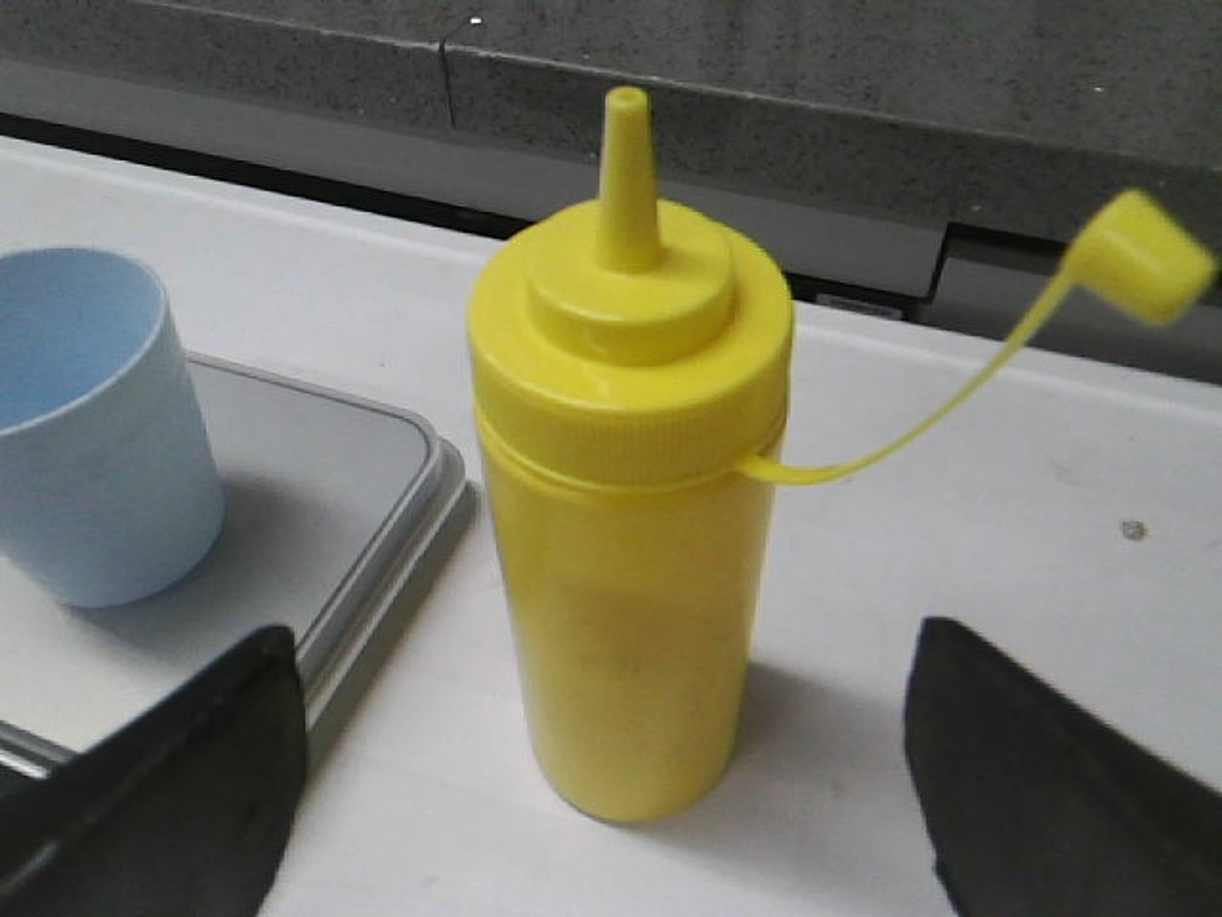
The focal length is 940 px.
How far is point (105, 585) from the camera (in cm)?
26.5
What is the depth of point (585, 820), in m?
0.27
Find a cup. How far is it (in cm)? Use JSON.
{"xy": [111, 505], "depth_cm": 24.1}
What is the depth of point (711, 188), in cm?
41.7
